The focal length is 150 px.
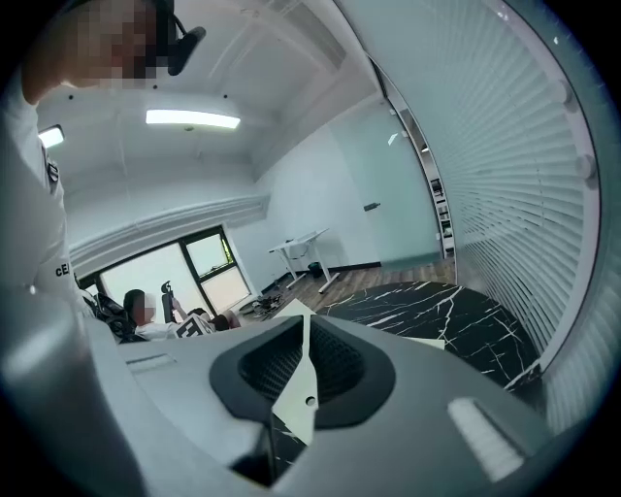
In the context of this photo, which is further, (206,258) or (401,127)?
(206,258)

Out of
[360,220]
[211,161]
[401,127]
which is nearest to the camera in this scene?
[401,127]

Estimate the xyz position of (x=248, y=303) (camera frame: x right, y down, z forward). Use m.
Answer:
(-1.253, 1.277, 2.897)

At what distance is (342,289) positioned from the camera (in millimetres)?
2130

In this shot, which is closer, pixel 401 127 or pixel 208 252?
pixel 401 127

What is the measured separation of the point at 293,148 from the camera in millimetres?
2442

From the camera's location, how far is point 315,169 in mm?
2315

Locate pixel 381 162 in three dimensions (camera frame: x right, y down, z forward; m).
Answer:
(0.976, -1.067, 1.668)

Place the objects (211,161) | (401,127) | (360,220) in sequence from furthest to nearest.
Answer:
(211,161) > (360,220) > (401,127)

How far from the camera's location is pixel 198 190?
7.826ft

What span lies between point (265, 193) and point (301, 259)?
169.0 cm

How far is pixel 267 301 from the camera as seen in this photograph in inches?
94.53

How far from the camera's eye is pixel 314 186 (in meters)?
2.44

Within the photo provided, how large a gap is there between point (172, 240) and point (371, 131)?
143.72 inches

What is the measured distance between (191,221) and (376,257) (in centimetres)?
335.0

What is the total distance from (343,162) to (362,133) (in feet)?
1.65

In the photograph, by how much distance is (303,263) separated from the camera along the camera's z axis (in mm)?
3324

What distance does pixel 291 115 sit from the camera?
2.23 metres

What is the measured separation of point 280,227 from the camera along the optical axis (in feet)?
10.84

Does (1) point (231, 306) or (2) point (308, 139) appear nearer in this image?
(2) point (308, 139)

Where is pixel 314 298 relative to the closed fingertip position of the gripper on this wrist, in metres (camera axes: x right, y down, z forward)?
(0.122, 0.802, 2.100)

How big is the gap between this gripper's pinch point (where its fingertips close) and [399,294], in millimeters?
614

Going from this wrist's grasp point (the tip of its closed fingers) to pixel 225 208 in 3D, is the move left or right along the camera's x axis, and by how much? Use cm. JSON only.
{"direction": "left", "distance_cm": 167.0}

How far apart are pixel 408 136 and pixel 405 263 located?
5.663ft

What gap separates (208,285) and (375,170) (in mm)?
3575

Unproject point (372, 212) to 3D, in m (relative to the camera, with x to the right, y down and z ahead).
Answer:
(0.921, -0.452, 1.970)

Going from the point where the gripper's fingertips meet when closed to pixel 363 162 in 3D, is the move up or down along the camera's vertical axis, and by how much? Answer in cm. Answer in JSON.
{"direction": "up", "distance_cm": 117.3}
